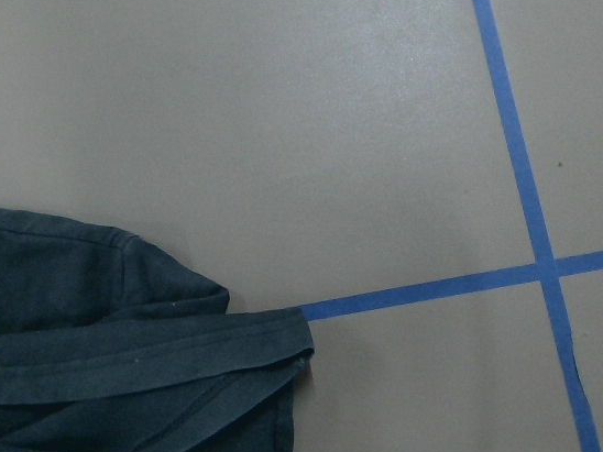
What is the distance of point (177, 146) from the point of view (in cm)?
31.7

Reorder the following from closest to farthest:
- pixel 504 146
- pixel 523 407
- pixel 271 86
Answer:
pixel 523 407 < pixel 504 146 < pixel 271 86

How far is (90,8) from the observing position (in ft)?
1.113

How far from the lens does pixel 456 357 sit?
280mm

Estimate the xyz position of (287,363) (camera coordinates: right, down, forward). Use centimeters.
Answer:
(-0.8, 7.6, 28.0)

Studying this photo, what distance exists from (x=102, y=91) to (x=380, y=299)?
21.9 centimetres

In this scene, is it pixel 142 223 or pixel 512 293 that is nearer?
pixel 512 293

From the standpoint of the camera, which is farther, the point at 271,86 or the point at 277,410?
the point at 271,86

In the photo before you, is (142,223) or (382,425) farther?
(142,223)

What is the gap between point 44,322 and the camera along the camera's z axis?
304 mm

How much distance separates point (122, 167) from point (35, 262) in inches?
3.03

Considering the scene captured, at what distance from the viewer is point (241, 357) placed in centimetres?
27.8

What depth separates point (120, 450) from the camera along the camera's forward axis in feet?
0.917

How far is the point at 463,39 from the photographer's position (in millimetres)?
308

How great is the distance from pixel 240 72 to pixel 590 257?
23.2cm

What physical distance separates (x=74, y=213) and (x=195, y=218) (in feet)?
0.255

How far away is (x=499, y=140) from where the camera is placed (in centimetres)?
29.6

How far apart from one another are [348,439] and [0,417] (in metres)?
0.198

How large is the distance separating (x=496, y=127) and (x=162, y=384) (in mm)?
239

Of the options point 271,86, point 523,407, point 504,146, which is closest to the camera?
point 523,407

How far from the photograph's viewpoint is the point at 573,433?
0.268 meters

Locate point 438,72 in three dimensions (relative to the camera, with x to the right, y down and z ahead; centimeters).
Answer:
(8.2, -9.3, 30.6)

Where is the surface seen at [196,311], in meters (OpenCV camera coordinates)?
(-0.060, 0.049, 0.289)
